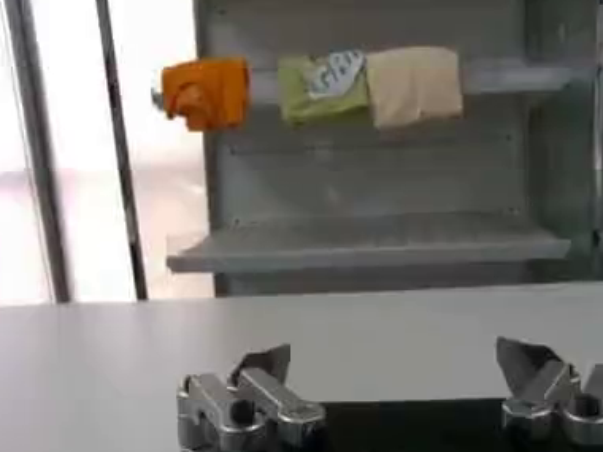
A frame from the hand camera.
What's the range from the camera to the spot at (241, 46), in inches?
60.7 in

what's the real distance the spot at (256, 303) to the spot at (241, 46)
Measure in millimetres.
1119 mm

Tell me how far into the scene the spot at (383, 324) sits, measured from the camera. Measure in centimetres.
50.3 cm

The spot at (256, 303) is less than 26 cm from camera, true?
no

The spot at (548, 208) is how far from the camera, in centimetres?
129.3 cm

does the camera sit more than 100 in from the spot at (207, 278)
no

